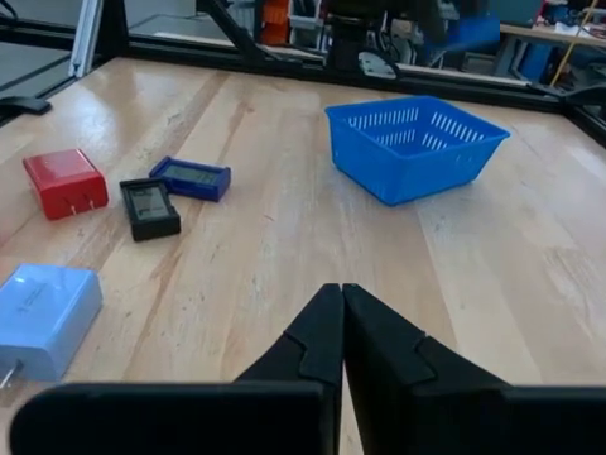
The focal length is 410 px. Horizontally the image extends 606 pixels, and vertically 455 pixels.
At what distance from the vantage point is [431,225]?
1.162 ft

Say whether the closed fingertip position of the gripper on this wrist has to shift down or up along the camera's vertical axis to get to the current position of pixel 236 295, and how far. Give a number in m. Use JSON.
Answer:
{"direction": "down", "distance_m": 0.024}

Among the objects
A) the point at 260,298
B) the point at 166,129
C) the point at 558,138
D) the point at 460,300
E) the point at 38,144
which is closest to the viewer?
the point at 260,298

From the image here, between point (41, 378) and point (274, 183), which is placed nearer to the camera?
point (41, 378)

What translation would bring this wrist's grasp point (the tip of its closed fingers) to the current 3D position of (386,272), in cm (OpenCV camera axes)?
(5.1, 1.4, 19.1)

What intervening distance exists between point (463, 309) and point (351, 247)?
0.300ft

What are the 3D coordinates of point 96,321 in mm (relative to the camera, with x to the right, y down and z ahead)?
(-119, 54, 235)

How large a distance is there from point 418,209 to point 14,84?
2842 mm

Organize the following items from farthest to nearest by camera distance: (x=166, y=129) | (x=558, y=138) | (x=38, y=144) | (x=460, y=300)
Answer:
(x=558, y=138)
(x=166, y=129)
(x=38, y=144)
(x=460, y=300)

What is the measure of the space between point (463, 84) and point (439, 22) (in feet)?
1.196

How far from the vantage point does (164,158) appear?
0.364 m

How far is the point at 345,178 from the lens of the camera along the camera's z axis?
40.3 cm

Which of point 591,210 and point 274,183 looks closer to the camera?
point 274,183

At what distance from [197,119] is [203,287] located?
0.896 feet

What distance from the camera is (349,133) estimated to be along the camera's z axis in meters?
0.381

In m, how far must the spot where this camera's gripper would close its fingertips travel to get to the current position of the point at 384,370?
0.043

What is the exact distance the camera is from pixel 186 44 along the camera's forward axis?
66.0 centimetres

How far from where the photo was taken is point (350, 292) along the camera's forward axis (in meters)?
0.097

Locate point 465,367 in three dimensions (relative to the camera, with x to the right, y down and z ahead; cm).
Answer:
(2.5, 2.1, 6.2)

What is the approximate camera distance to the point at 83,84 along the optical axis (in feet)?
1.726

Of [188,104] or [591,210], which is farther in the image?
[188,104]

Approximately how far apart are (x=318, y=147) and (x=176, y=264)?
0.762 ft

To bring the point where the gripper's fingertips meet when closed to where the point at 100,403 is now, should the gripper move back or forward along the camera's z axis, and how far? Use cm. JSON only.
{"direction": "back", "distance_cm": 7.5}

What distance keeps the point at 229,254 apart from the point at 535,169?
1.238 ft

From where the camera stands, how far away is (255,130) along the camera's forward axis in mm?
469

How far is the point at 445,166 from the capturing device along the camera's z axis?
0.375 metres

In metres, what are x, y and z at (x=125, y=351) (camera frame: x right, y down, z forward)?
(-0.097, 0.068, 0.222)
